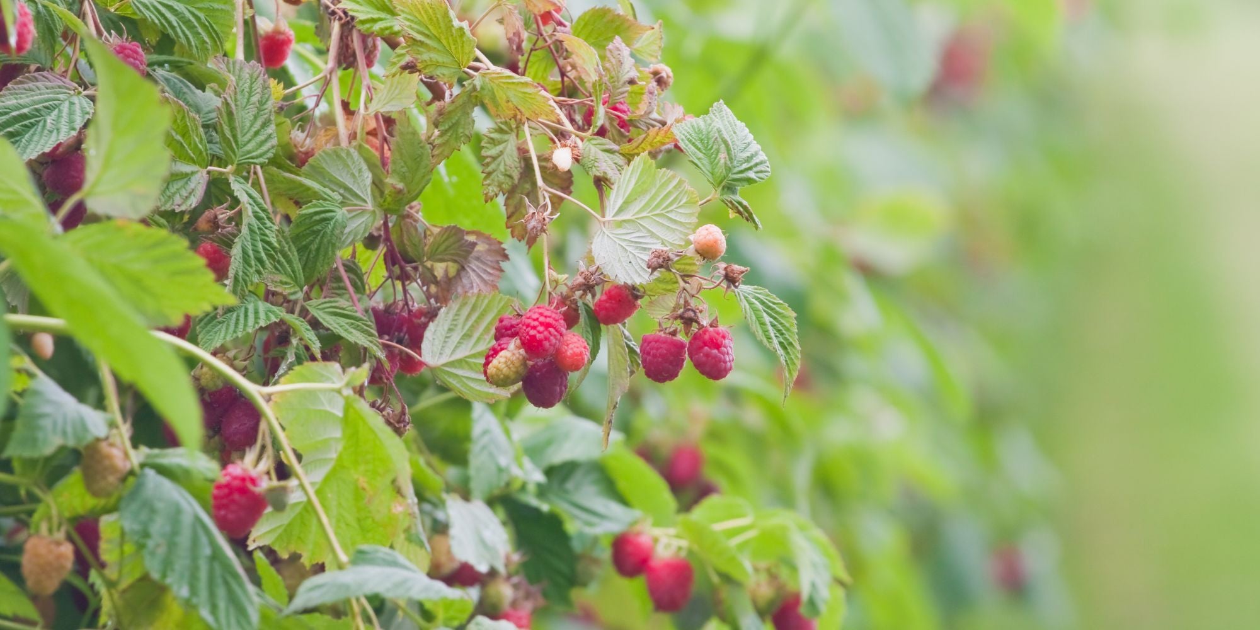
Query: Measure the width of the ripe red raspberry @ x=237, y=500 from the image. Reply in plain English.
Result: 1.7 cm, roughly.
